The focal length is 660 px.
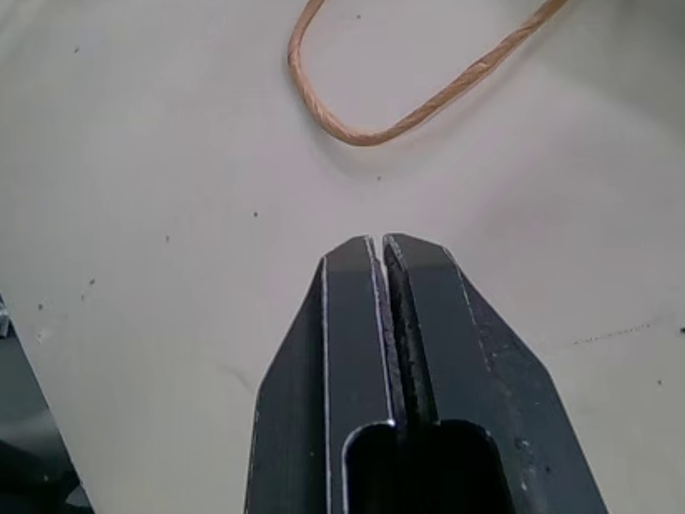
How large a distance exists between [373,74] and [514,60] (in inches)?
1.64

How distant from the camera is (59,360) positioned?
0.683 ft

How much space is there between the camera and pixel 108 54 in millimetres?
254

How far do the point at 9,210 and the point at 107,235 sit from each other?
0.057 meters

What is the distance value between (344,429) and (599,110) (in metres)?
0.128

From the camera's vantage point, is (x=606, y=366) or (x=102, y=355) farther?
(x=102, y=355)

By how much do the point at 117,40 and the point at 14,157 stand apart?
62mm

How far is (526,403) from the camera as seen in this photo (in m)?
0.066

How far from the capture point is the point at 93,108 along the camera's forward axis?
24.6cm

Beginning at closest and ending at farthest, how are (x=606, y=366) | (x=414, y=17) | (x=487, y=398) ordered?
(x=487, y=398) → (x=606, y=366) → (x=414, y=17)

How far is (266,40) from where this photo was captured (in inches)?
8.61

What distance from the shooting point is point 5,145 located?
0.262 meters

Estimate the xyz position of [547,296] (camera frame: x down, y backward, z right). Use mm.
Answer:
(9, -150, 46)

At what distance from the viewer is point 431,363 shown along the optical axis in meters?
0.068

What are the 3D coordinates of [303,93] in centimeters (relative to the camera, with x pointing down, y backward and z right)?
(-5.1, -20.2, -1.2)

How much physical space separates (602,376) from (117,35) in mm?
218

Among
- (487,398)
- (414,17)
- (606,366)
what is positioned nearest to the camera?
(487,398)

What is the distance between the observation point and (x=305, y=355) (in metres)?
0.073

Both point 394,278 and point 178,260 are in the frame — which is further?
point 178,260

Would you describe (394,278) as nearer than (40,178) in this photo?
Yes

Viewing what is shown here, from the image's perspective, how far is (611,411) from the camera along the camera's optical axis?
0.451ft

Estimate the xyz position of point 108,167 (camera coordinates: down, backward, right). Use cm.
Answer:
(-3.2, -23.0, -8.3)

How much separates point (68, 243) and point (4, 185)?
0.175ft
